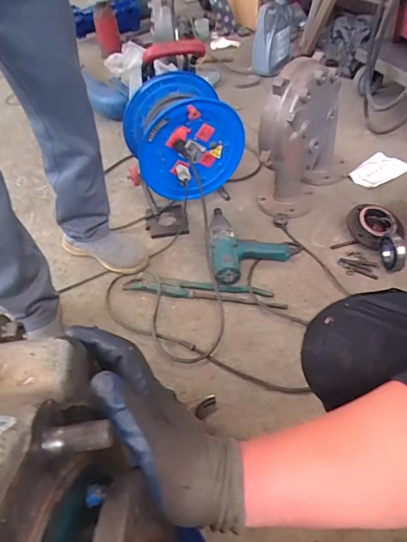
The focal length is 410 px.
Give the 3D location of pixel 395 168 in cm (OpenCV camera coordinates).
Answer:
(63.7, -34.1, 137.0)

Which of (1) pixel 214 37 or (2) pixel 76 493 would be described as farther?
(1) pixel 214 37

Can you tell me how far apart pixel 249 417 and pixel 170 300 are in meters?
0.355

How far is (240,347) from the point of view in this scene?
0.931m

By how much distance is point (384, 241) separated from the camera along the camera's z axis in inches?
41.19

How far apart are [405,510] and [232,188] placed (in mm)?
1113

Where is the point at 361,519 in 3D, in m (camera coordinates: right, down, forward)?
(0.120, 0.189, 0.313)

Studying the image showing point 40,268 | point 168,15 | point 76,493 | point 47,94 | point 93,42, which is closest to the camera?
point 76,493

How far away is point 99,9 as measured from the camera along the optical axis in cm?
205.5

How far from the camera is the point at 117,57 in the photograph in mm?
1507

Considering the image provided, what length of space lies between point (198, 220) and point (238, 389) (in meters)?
0.558

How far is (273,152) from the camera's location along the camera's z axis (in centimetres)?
113.1

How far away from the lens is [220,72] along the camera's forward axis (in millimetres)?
2013

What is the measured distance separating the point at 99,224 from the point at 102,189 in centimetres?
9.9

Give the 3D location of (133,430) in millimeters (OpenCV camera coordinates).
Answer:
(-46, 106, 272)

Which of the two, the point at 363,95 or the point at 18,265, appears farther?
the point at 363,95

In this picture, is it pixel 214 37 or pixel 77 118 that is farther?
pixel 214 37

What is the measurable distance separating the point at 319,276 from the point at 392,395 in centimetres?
73.2

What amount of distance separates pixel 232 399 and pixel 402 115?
1206 millimetres

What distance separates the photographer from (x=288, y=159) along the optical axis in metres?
1.175

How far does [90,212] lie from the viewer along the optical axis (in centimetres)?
104.8

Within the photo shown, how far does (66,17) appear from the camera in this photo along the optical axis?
741 mm

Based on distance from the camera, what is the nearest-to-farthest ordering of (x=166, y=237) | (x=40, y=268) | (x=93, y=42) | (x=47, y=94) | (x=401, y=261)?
(x=47, y=94)
(x=40, y=268)
(x=401, y=261)
(x=166, y=237)
(x=93, y=42)
